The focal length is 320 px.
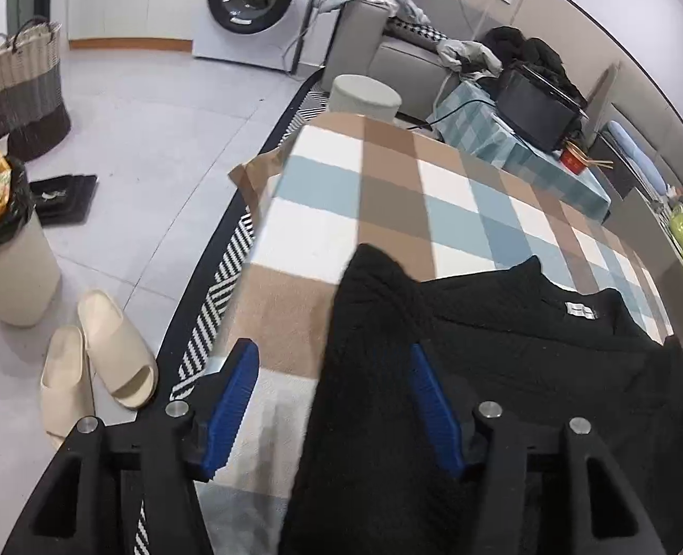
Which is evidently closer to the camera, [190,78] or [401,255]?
[401,255]

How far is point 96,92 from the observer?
49.43 inches

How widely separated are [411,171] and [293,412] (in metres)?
0.306

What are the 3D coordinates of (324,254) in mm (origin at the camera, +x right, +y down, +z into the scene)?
(-14, -19, 266)

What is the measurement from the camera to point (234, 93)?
153.1 centimetres

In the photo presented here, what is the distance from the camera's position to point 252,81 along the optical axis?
1672mm

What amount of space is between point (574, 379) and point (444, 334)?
0.138 m

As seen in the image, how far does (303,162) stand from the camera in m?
0.332

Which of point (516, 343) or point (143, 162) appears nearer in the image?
point (516, 343)

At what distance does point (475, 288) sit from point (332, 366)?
0.487ft

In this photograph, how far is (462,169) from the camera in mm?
422

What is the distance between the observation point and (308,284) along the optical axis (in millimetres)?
244

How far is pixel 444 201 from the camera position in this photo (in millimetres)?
356

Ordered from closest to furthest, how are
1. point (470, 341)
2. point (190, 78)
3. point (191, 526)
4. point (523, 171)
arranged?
point (191, 526) < point (470, 341) < point (523, 171) < point (190, 78)

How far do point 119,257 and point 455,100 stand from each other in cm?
160.9

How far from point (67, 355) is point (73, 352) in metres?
0.019

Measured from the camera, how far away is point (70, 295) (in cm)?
67.7

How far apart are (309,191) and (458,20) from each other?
2585 millimetres

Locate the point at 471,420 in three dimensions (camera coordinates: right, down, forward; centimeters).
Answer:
(3.3, 3.7, 7.3)

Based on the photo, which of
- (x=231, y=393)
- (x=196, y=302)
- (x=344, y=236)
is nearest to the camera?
(x=231, y=393)

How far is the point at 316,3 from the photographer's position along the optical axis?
1.219 meters

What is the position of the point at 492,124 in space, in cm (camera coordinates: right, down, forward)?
(58.2, -57.9, 105.0)
